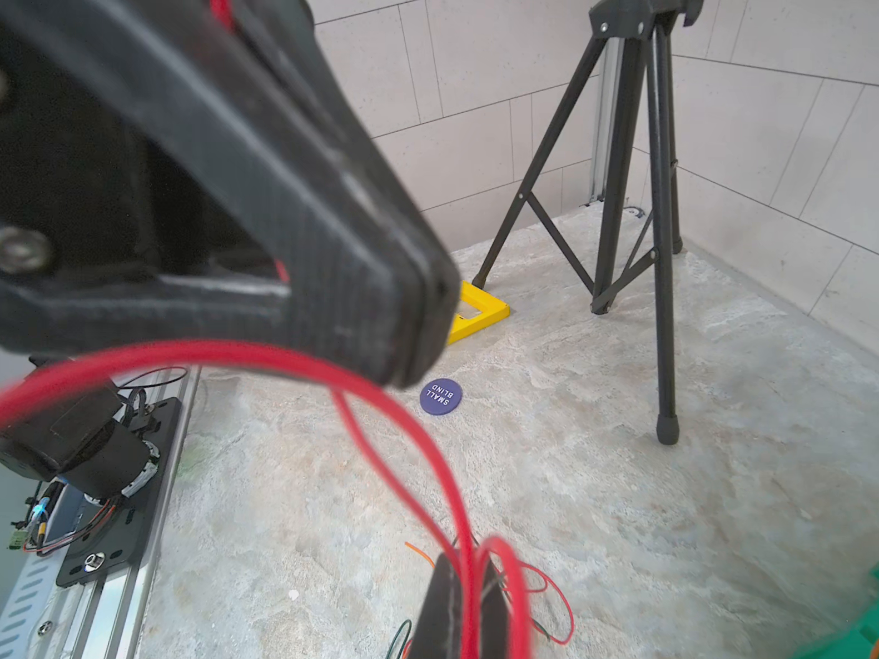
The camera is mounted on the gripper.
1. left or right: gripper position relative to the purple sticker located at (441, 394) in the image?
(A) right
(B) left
(A) right
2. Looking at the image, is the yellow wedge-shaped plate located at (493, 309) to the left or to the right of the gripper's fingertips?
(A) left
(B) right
(B) right
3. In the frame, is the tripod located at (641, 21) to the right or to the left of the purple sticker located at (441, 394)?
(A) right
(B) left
(A) right
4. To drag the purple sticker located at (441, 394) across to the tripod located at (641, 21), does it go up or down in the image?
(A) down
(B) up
(B) up
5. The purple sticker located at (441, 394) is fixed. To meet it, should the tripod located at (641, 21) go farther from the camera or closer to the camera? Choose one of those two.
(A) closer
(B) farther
(B) farther
